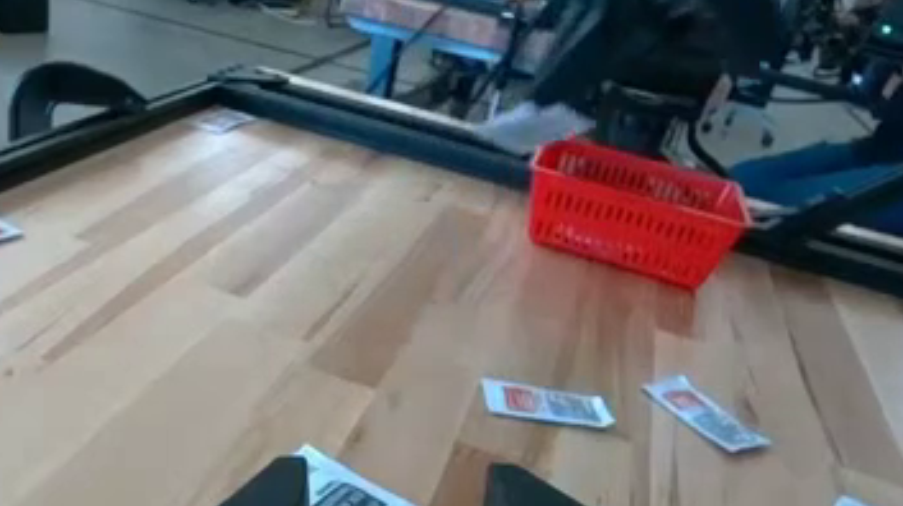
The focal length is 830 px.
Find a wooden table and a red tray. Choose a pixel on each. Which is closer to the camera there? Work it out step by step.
Wooden table: at (154, 307), depth ≈ 43.7 cm
Red tray: at (638, 210), depth ≈ 58.2 cm
Depths: 43.7 < 58.2
Answer: wooden table
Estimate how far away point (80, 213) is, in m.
0.519
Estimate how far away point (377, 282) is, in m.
0.508
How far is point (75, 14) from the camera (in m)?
3.793
